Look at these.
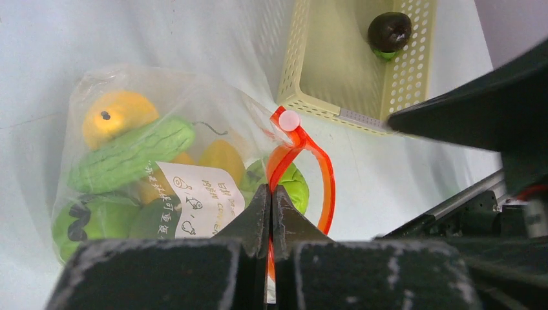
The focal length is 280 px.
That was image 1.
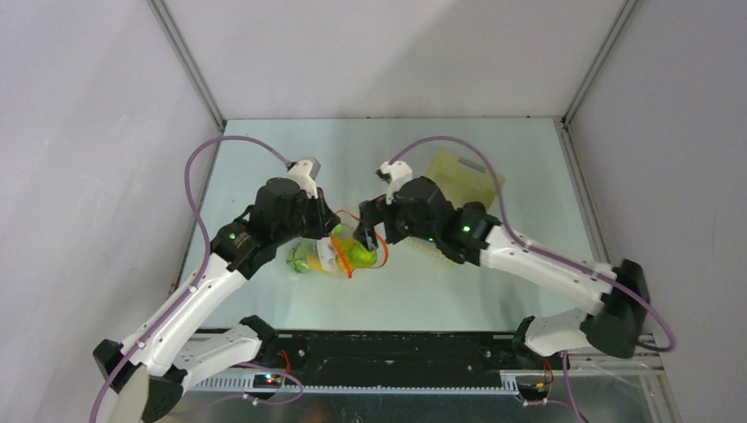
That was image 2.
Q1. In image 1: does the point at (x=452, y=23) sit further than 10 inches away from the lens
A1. yep

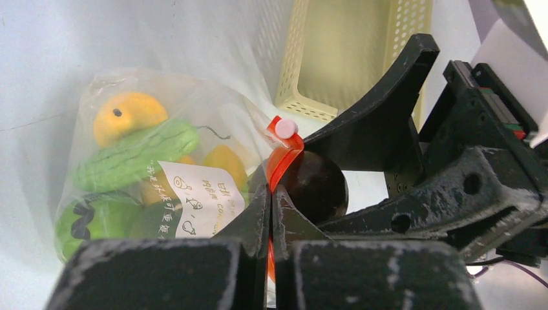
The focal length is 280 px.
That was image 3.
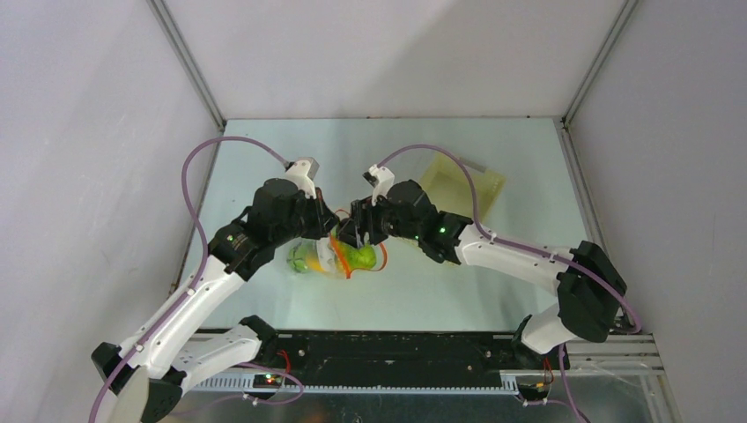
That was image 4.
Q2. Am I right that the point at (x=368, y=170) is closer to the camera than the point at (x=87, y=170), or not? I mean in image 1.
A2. nope

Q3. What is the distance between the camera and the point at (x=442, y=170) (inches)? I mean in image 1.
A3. 20.4

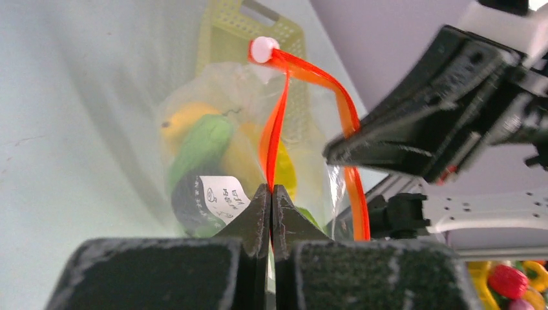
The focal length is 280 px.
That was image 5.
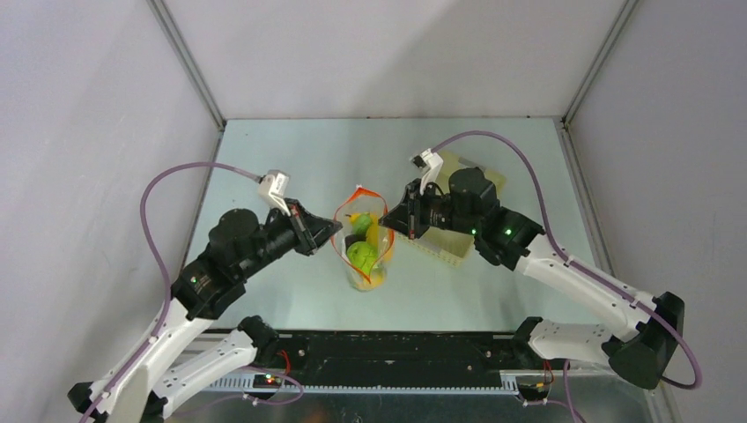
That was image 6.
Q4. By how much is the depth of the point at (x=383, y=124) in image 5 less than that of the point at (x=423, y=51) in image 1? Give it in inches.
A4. 8.9

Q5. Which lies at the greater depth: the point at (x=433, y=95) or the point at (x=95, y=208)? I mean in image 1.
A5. point at (x=433, y=95)

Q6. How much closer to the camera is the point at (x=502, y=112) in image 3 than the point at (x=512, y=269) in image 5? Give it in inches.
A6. 23.7

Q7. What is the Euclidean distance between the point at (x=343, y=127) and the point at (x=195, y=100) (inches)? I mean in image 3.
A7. 9.3

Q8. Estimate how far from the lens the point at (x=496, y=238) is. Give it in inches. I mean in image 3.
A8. 4.0

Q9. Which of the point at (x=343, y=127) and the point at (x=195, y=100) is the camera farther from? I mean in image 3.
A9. point at (x=195, y=100)

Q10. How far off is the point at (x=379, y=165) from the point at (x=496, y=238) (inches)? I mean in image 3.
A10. 4.3

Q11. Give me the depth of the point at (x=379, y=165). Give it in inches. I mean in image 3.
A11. 8.2

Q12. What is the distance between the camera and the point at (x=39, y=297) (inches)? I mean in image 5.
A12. 11.8

